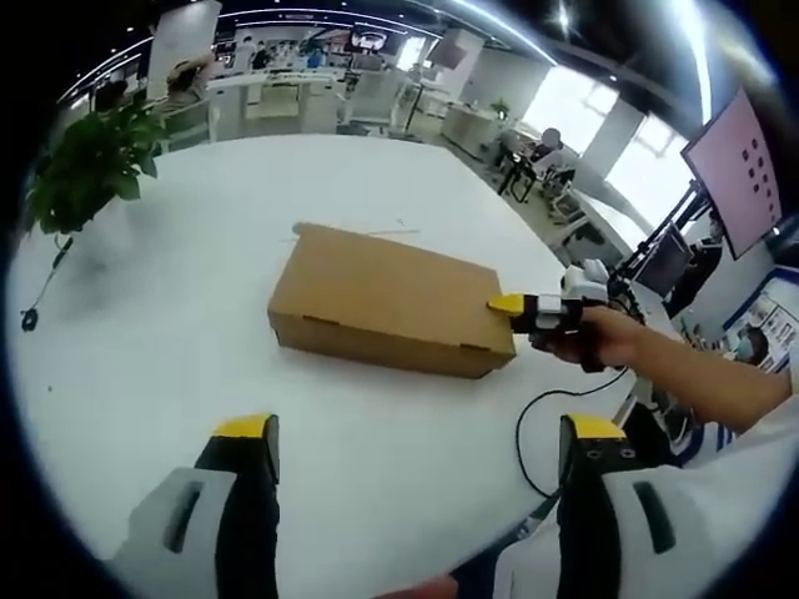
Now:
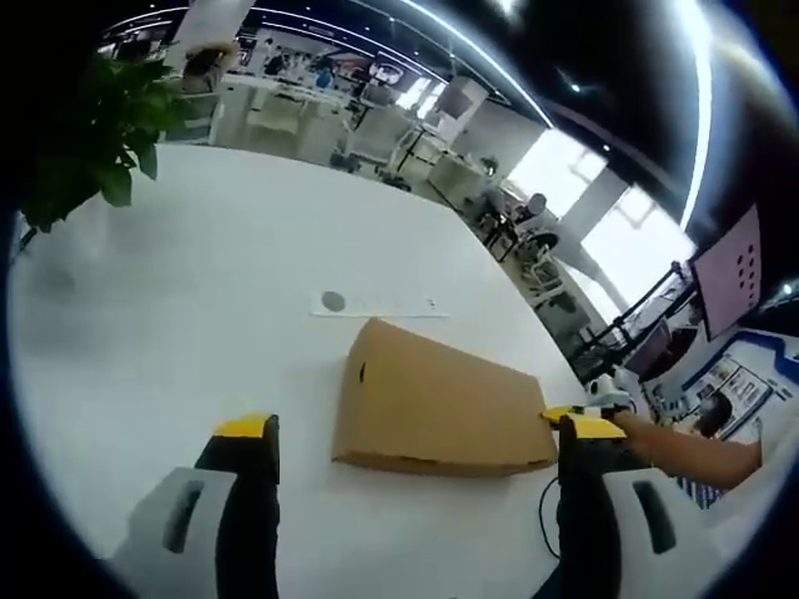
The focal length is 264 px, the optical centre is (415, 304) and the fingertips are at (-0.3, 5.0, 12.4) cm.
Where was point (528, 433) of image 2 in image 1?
[476, 318]
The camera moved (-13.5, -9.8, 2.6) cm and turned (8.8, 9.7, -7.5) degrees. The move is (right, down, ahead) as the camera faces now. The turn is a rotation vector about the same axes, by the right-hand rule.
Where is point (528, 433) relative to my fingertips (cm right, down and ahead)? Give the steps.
Match in image 1: (476, 318)
Lens distortion: too large to triangulate
Estimated depth ≈ 29.6 cm
Right of the camera ≈ 15.1 cm
Down from the camera ≈ 17.2 cm
From the fingertips = (right, down, depth) - fingertips = (15.1, 17.2, 29.6) - (-0.3, 5.0, 12.4) = (15.4, 12.2, 17.2) cm
Would the fingertips close on that exact spot? no
